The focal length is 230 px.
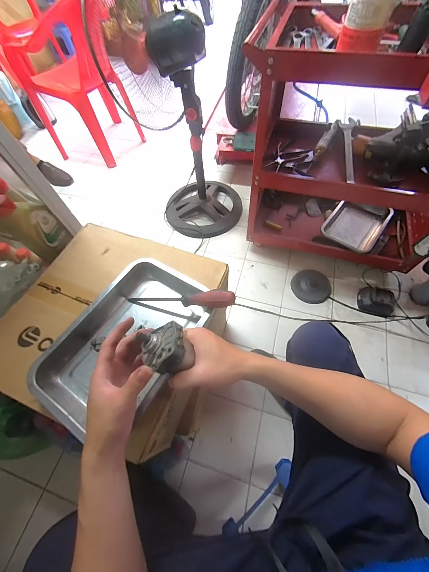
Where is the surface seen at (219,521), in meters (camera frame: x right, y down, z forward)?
(0.013, 0.644, 0.641)

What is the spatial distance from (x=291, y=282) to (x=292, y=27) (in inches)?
31.42

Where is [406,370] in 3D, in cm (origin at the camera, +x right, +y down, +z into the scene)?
(66.2, 29.2, 80.6)

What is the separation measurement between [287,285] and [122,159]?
131.9 centimetres

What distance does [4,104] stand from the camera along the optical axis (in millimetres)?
1422

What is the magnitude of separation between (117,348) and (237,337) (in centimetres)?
63.3

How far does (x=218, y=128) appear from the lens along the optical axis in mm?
1284

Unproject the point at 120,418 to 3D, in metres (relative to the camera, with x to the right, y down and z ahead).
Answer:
(-0.107, 0.152, 0.268)

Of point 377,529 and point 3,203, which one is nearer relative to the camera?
point 377,529

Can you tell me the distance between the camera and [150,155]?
150.9 cm

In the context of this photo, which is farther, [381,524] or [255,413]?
[255,413]

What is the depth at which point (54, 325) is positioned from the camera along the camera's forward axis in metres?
0.486

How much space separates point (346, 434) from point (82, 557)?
34.1 centimetres

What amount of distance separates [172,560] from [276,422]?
1.657 feet

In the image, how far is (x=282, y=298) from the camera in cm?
98.2

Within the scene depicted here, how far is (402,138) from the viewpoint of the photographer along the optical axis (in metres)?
0.755

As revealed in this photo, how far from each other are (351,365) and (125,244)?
53.8 centimetres

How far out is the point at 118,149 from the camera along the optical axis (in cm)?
152.2

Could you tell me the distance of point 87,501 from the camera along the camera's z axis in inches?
10.21

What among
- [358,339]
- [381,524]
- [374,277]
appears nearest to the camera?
[381,524]

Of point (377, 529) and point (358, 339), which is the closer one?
point (377, 529)

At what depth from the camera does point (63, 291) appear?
52.6 cm

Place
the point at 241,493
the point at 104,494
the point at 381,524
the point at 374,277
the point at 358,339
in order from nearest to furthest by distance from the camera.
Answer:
the point at 104,494 < the point at 381,524 < the point at 241,493 < the point at 358,339 < the point at 374,277
